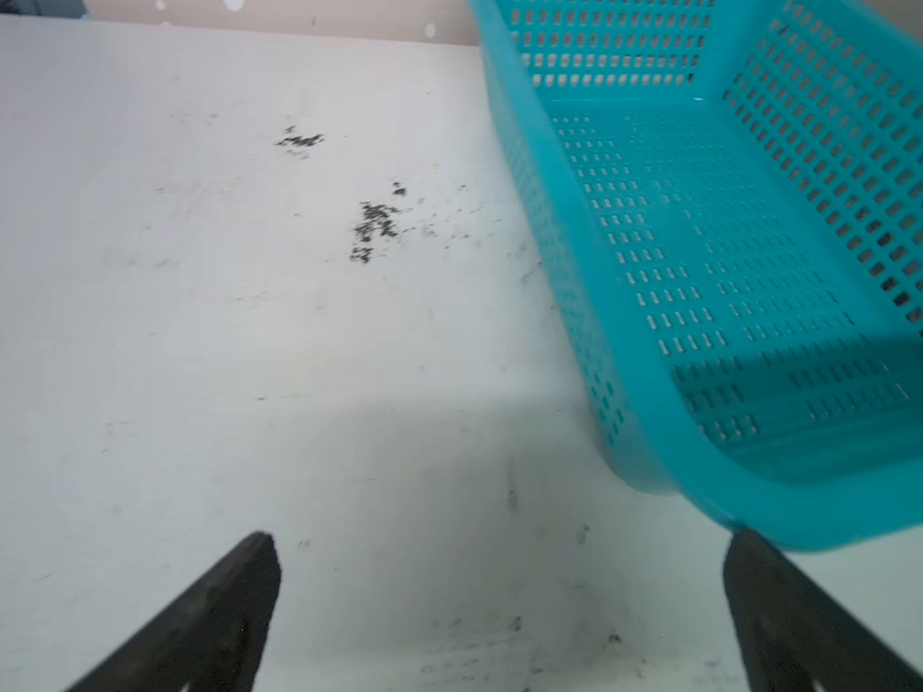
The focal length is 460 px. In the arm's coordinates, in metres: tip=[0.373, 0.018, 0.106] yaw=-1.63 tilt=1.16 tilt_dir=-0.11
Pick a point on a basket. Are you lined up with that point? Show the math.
Basket: at (846, 273)
Spot straight below the gripper: (471, 614)
Error right in the picture ~ 0.229 m
Error up in the picture ~ 0.168 m
Picture right, in the arm's axes = (cos(yaw), sin(yaw)) = (cos(-1.63), sin(-1.63)) = (-0.059, -0.998)
Picture up, in the arm's axes = (-sin(yaw), cos(yaw)) = (0.998, -0.059)
Move = error right * picture right + error up * picture up = 0.229 * (-0.059, -0.998) + 0.168 * (0.998, -0.059) = (0.154, -0.238) m
Goal = tip + move = (0.373, 0.018) + (0.154, -0.238) = (0.527, -0.220) m
Length of the move = sqrt(0.154**2 + (-0.238)**2) = 0.283 m
Lined up (within 0.02 m)? 0.283 >= 0.02, so no
